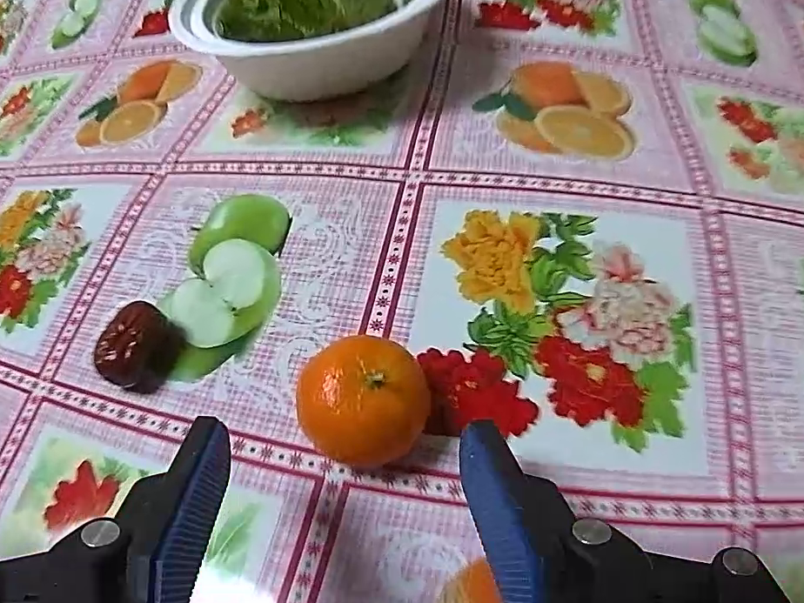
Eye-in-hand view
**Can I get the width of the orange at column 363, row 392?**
I'd estimate 3.5cm.

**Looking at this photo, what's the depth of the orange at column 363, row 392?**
13.0cm or so.

